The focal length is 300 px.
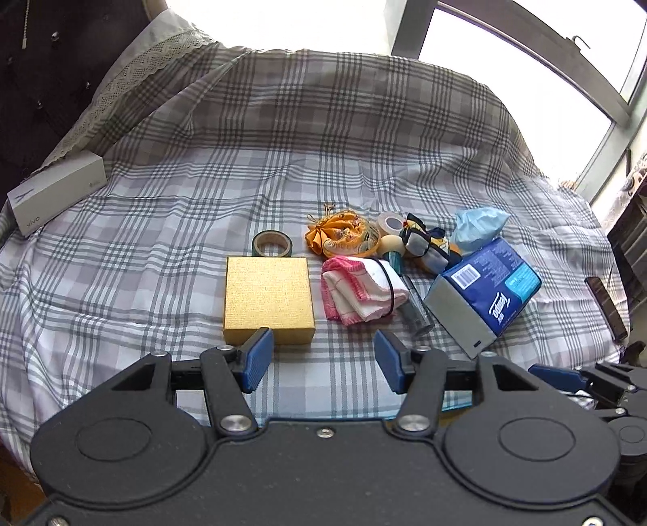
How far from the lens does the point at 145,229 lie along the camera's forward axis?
0.36 m

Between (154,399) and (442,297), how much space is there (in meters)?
0.33

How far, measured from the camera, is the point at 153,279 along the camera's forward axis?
31.2 cm

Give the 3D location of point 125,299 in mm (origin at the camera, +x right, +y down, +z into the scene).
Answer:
(-228, 41, 287)

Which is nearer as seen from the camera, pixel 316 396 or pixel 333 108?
pixel 316 396

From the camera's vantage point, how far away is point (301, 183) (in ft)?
1.57

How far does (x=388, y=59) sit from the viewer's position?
1.579 ft

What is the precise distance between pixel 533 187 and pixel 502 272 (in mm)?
472

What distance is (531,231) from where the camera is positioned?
1.727 feet

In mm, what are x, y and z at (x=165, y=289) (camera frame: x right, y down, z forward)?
(-183, 30, 308)

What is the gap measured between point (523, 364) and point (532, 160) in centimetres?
65.4

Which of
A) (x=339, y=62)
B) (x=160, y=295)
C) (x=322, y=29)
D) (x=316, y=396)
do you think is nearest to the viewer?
(x=316, y=396)

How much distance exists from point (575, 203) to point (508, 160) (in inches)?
9.74

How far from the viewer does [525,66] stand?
0.64 metres

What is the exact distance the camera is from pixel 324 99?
500mm

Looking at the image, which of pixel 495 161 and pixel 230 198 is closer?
pixel 230 198

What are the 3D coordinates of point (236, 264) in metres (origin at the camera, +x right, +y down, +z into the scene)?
(-0.094, 0.001, 0.307)

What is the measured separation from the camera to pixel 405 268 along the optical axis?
399mm

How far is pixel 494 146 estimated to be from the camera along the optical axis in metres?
0.59

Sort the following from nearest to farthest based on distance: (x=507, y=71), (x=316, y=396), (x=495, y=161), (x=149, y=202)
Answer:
1. (x=316, y=396)
2. (x=149, y=202)
3. (x=495, y=161)
4. (x=507, y=71)

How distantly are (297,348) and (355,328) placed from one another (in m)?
0.07

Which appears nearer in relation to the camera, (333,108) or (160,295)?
(160,295)

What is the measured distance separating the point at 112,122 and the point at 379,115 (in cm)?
50.9
